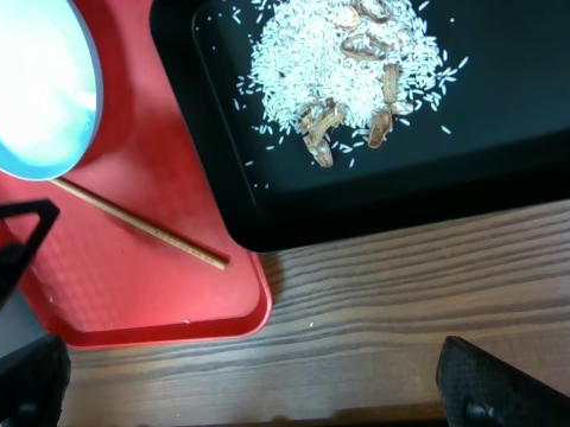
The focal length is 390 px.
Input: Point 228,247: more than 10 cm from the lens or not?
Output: yes
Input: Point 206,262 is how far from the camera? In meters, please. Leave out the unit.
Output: 0.346
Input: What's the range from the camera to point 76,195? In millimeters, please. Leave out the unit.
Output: 354
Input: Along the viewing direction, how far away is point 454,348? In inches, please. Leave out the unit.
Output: 3.6
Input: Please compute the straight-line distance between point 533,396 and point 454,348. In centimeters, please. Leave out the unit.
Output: 2.3
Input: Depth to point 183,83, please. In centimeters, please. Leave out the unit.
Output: 25.8
